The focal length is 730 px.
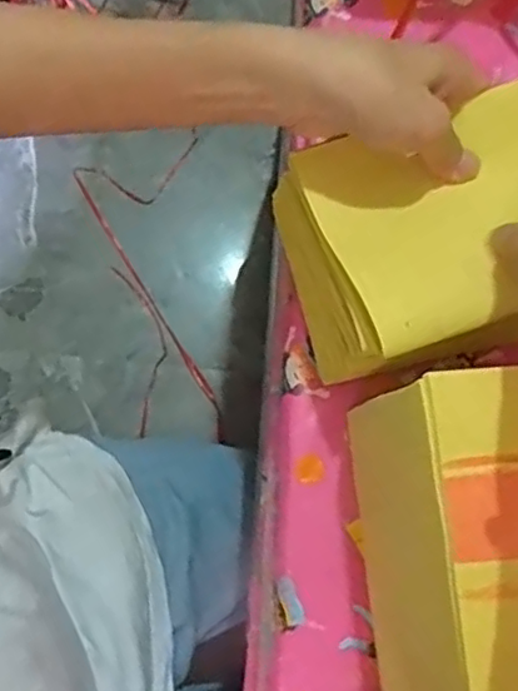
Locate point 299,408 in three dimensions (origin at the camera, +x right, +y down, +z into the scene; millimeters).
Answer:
(23, 37, 443)

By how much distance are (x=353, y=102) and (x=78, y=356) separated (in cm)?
93.2

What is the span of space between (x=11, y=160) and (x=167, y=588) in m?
0.850

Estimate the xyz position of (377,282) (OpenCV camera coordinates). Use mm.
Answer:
(55, -31, 350)

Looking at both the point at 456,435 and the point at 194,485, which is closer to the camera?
the point at 456,435

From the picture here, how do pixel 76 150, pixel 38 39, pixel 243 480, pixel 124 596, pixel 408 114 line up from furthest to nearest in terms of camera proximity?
pixel 76 150
pixel 243 480
pixel 124 596
pixel 408 114
pixel 38 39

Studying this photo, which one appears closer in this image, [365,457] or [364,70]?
[364,70]

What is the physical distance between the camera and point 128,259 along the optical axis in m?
1.206

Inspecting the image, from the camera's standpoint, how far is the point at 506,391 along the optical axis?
0.996 feet

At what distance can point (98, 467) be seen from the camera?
0.577 metres

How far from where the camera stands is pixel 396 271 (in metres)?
0.354

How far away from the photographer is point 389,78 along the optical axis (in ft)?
1.013

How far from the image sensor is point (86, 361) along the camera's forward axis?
117.8 centimetres

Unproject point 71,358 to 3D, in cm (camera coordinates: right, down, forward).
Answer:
(-30.7, 2.0, 117.3)

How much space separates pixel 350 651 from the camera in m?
0.424

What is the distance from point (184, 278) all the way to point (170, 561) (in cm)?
67.1

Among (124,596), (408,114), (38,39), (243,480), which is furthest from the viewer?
(243,480)

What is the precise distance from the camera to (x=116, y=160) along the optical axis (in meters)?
1.209

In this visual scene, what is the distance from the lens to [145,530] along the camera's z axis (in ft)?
1.866

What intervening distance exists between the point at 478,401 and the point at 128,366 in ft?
3.075

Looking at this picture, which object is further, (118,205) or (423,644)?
(118,205)

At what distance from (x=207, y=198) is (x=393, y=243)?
0.899 m

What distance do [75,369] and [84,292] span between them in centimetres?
12.7
